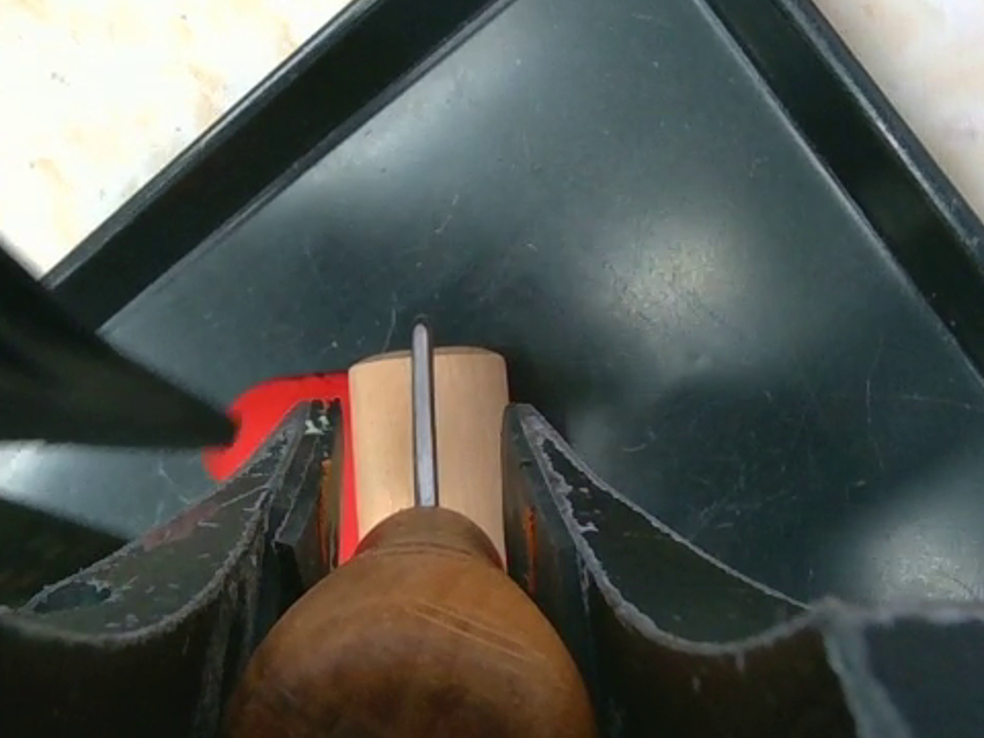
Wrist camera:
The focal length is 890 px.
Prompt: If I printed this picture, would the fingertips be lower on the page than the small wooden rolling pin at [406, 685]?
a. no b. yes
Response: a

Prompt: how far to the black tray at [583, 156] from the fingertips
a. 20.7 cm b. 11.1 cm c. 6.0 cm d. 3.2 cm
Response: b

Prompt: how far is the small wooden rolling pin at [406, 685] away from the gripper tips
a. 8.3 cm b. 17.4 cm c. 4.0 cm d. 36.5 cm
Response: a

